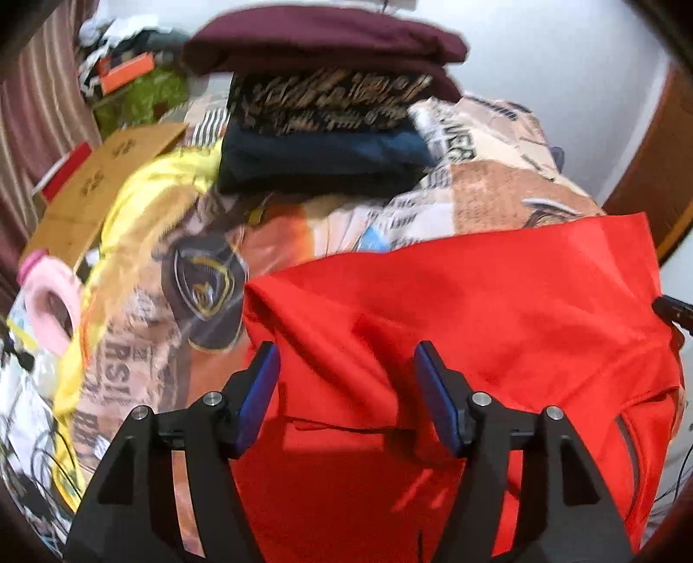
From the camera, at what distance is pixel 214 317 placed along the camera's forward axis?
24.1 cm

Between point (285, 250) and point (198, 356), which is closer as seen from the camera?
point (198, 356)

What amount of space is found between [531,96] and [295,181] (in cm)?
159.8

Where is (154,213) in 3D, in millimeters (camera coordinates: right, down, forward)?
(-222, -76, 242)

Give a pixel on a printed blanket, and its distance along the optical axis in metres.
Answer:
(497, 195), 0.280 metres

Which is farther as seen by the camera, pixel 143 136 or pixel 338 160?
pixel 143 136

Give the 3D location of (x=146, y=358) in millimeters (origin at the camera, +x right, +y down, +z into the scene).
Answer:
(-203, 80, 206)

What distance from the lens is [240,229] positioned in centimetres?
29.6

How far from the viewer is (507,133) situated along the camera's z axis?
1.740 feet

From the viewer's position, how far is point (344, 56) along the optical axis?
0.550ft

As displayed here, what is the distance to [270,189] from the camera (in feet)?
1.13

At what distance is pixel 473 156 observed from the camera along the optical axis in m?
0.32

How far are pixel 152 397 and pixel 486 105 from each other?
87.8 cm

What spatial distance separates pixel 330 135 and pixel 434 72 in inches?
5.23

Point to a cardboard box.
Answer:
(100, 173)

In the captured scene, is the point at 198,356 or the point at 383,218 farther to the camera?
the point at 383,218

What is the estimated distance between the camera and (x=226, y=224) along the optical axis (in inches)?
12.22

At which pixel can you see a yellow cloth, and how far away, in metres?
(143, 208), 0.242 metres

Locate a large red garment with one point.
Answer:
[476,311]

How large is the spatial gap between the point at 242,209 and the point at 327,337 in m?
0.26

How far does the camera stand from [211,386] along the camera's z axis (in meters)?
0.20
